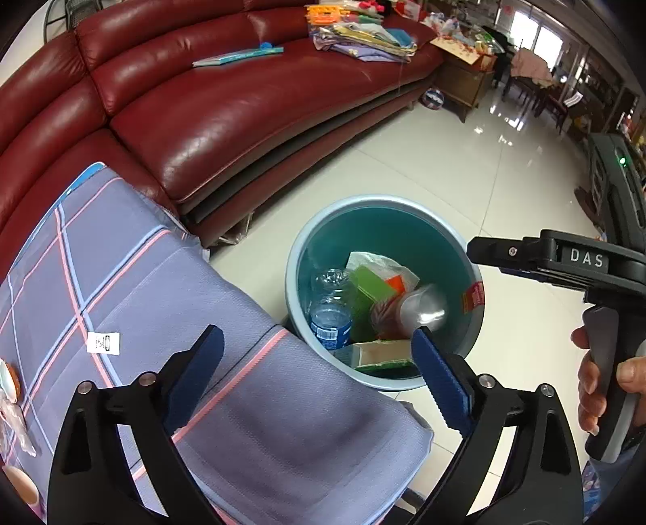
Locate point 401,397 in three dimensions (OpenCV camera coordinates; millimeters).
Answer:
(226, 355, 558)

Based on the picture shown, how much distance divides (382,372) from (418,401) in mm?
464

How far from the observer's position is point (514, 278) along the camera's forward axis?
2.434ft

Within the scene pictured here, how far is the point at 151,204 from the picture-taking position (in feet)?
1.14

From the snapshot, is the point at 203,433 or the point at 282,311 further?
the point at 282,311

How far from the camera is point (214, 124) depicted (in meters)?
0.42

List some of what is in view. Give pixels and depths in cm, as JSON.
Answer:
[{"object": "trash bin", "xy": [291, 258], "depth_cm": 25.3}, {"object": "checked cloth", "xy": [161, 282], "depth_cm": 17.9}]

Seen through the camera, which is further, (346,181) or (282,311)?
(346,181)

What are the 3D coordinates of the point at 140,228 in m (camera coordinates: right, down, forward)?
(-0.177, -0.035, 0.204)

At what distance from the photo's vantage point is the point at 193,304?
0.17m

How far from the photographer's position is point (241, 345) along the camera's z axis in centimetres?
16.2

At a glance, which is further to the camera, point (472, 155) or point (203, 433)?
point (472, 155)

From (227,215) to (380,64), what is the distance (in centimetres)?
76.6

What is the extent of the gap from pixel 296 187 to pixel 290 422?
838 millimetres

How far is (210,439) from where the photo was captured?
0.13 m

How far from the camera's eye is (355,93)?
638 millimetres

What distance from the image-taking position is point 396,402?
0.503 feet

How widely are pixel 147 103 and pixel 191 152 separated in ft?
1.29
